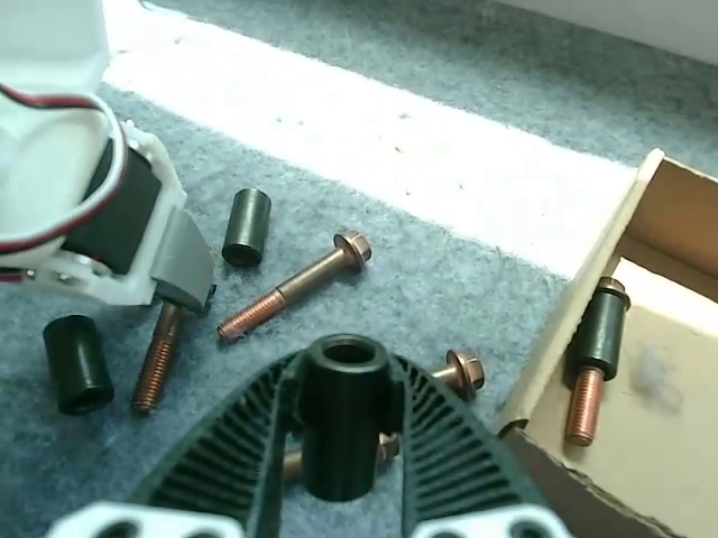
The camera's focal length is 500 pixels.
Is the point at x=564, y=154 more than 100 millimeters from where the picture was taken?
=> Yes
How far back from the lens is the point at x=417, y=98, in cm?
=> Relative to the camera, the point at x=417, y=98 sits at a depth of 31.9 centimeters.
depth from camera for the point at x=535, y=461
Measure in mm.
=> The camera is separated from the point at x=535, y=461 by 152 millimeters.
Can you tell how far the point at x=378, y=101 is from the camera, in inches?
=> In camera coordinates, the point at x=378, y=101 has a depth of 12.4 inches.
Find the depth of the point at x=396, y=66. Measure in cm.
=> The point at x=396, y=66 has a depth from the camera of 33.8 centimeters.
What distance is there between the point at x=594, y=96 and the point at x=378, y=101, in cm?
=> The point at x=594, y=96 and the point at x=378, y=101 are 14.5 centimeters apart.
